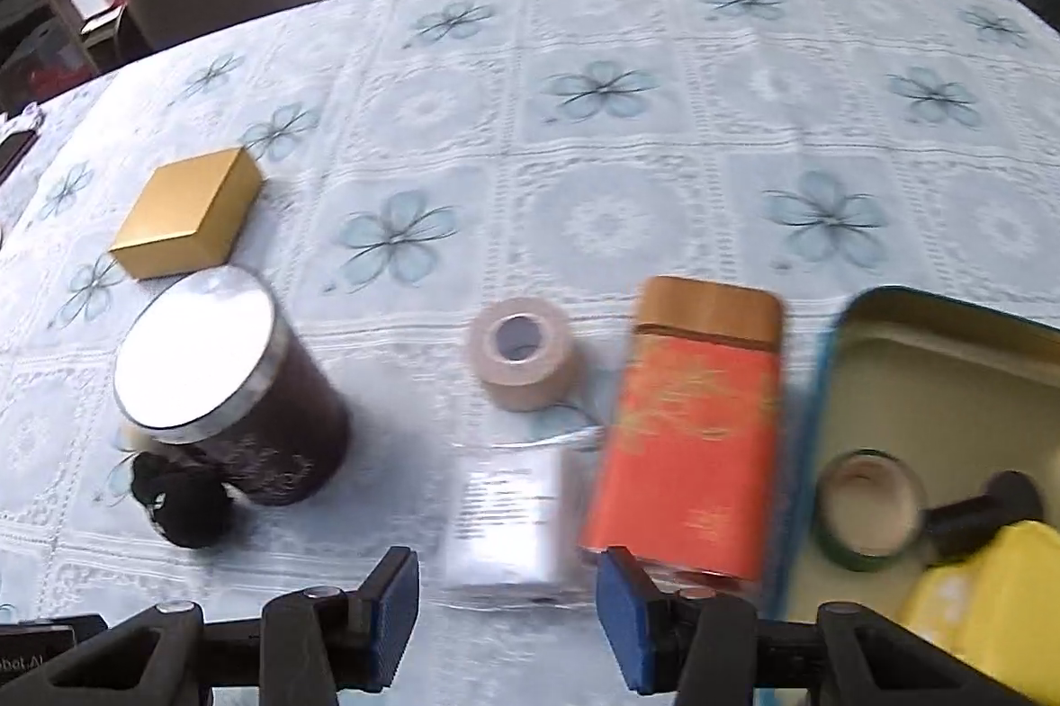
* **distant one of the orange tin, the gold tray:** The gold tray.
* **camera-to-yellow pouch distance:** 160 mm.
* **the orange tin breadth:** 59 mm.
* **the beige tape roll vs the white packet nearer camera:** The white packet.
